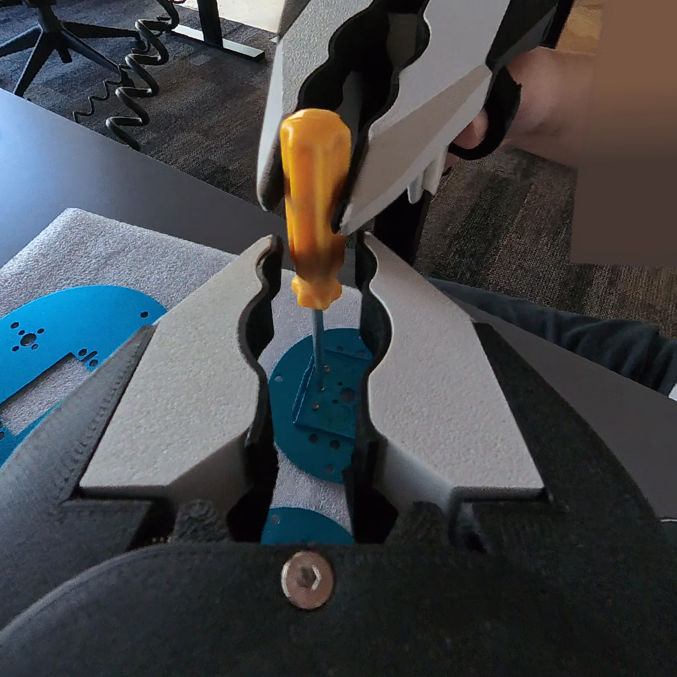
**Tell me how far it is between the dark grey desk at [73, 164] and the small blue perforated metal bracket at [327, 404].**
About 28.6cm.

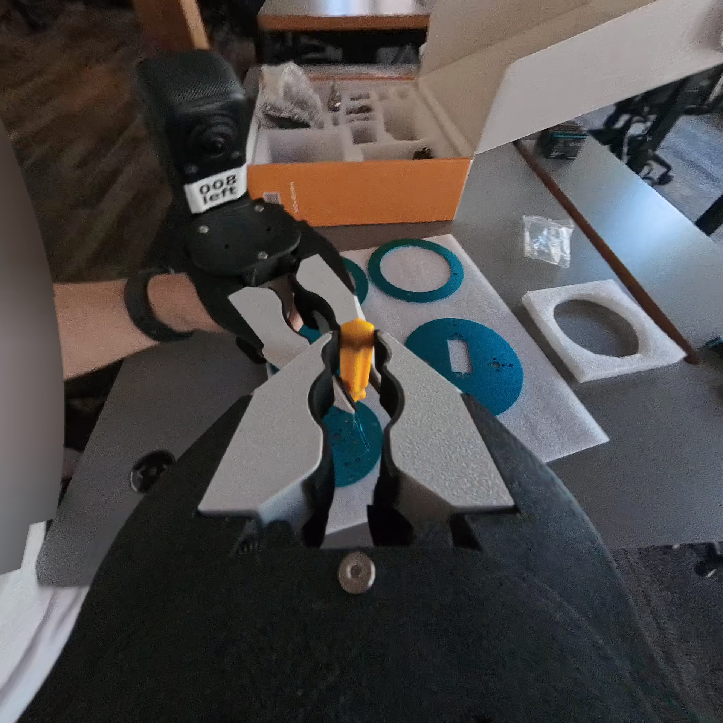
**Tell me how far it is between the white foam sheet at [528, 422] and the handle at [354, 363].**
About 20.5cm.

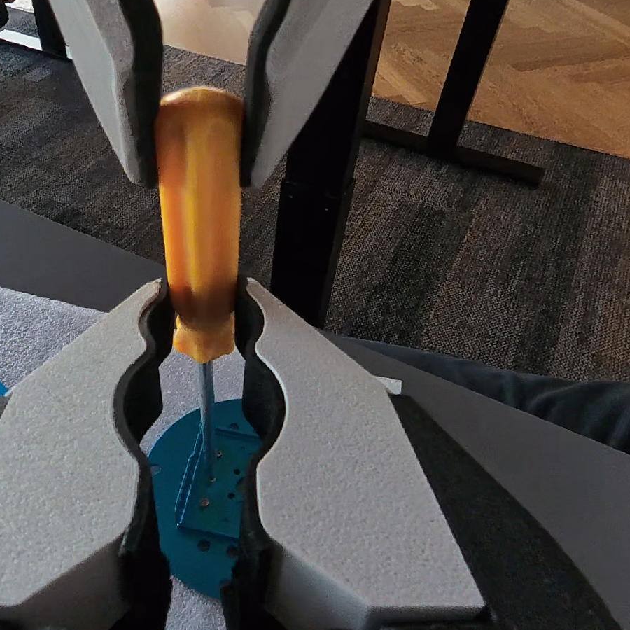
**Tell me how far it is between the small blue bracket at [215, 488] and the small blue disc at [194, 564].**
About 2.8cm.

